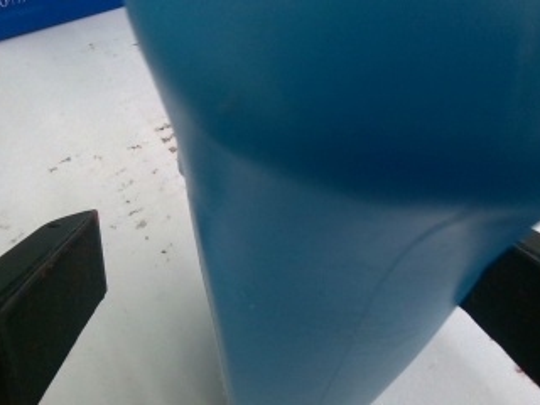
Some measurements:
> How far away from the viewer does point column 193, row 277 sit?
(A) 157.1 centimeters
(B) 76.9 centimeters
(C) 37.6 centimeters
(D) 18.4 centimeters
D
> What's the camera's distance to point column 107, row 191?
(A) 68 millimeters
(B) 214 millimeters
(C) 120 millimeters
B
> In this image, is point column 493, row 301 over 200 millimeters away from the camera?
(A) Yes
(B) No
B
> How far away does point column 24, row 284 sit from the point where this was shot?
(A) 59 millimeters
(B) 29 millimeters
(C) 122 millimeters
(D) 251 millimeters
A
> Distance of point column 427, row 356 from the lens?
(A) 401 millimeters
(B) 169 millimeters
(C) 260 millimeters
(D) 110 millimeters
B
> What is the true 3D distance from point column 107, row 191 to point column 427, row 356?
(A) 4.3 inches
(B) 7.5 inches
B
